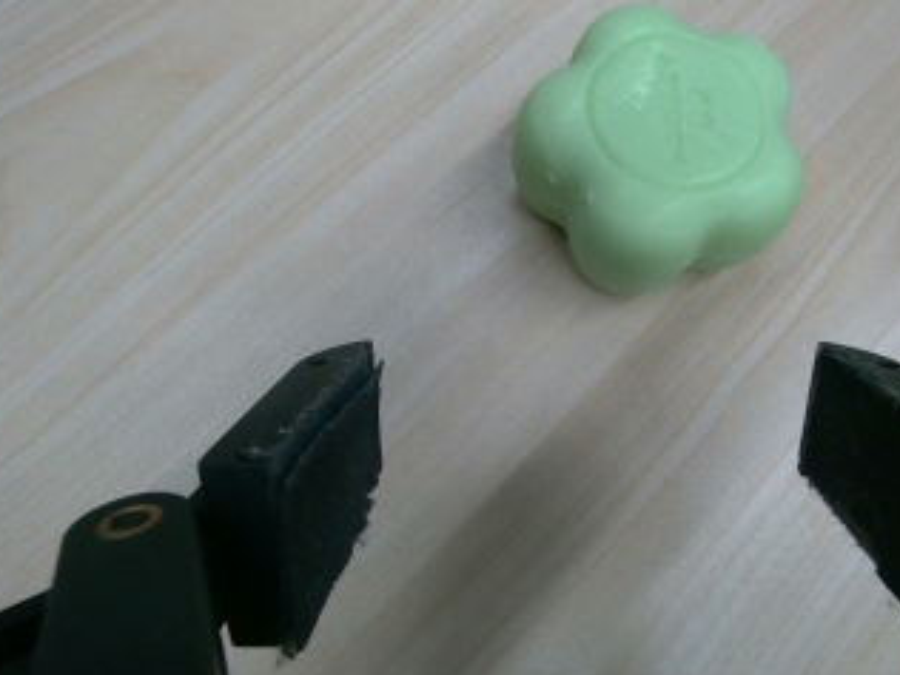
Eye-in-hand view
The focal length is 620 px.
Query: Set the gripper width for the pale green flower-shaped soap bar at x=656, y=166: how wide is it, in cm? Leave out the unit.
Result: 6
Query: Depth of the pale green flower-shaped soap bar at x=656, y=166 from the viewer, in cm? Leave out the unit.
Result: 13
